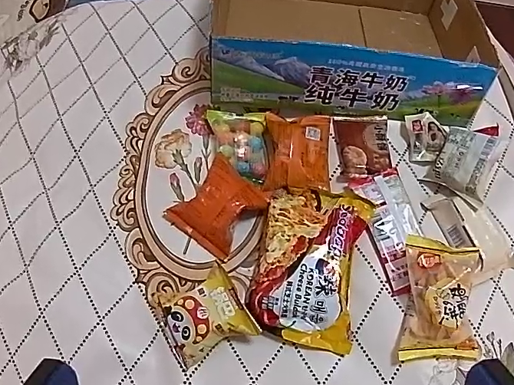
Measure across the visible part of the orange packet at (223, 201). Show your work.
Real size ≈ 8.2 cm
Endpoints: (192, 239), (243, 178)
Size in the image = √((243 − 192)² + (239 − 178)²) = 80 px
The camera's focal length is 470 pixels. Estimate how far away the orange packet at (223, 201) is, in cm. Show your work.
Distance = focal length × real size ÷ size in the image = 470 × 8.2 ÷ 80 = 48.2 cm
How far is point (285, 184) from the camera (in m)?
0.51
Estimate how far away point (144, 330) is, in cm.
44.9
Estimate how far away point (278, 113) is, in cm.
53.0
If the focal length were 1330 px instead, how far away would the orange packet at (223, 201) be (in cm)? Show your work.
Distance = focal length × real size ÷ size in the image = 1330 × 8.2 ÷ 80 = 136.3 cm
